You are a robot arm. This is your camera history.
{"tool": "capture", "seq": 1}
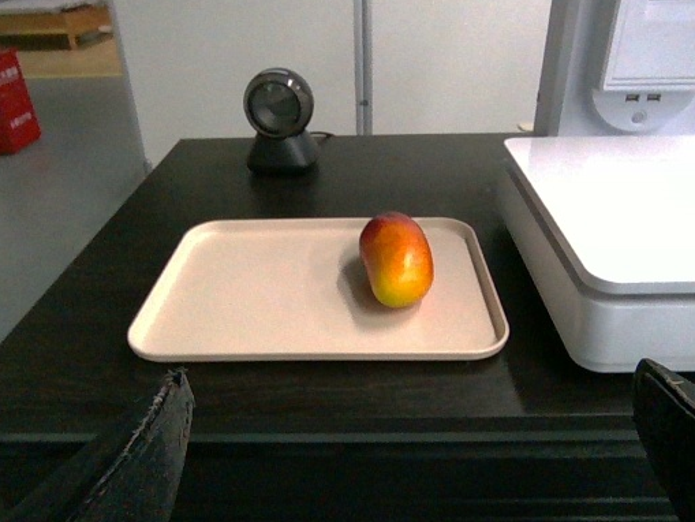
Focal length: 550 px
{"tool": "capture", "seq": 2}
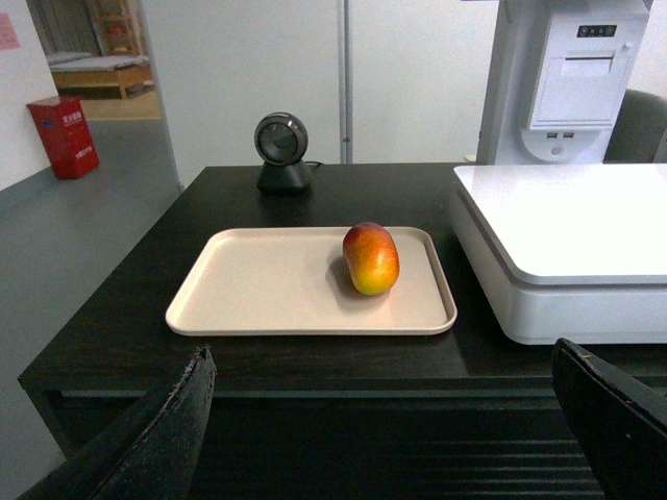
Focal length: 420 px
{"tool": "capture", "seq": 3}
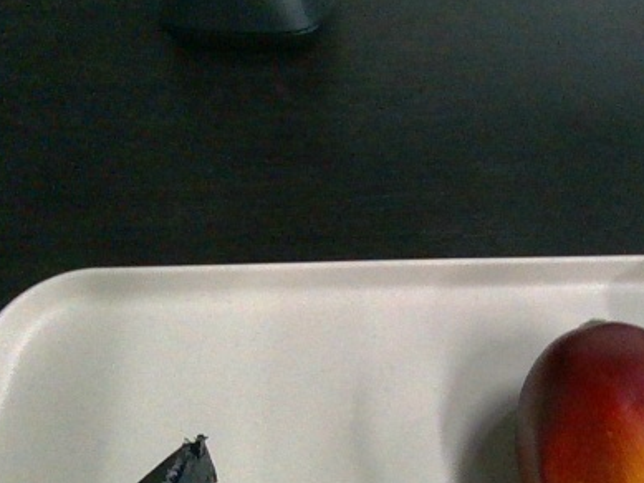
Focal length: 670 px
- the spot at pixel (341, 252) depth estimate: 276 millimetres
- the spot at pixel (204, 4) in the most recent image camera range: 366 millimetres
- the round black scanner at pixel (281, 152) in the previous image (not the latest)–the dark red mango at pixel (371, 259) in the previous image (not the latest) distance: 357 millimetres
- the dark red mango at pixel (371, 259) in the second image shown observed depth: 450 millimetres
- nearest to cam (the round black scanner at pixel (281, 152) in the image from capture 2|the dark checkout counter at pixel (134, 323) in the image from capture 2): the dark checkout counter
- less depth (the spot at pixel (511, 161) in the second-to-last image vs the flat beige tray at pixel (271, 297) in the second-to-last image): the flat beige tray at pixel (271, 297) in the second-to-last image
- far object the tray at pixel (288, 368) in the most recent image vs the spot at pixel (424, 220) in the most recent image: the spot at pixel (424, 220) in the most recent image
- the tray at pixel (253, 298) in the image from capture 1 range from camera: 497 millimetres
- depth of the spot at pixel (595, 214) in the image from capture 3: 277 millimetres
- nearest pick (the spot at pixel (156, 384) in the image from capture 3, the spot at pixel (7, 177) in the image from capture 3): the spot at pixel (156, 384) in the image from capture 3
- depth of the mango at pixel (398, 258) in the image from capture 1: 453 millimetres
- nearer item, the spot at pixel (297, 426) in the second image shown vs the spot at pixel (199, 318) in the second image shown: the spot at pixel (297, 426) in the second image shown
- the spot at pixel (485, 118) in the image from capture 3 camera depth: 327 millimetres
